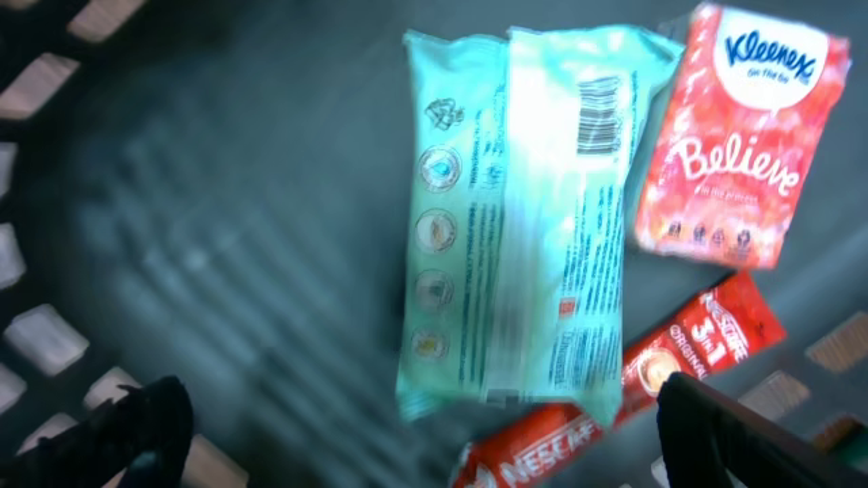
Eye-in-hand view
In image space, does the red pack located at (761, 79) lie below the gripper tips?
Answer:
No
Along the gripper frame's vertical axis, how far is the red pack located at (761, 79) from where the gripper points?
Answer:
6.0 centimeters up
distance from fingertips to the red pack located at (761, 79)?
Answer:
Around 13.2 centimeters
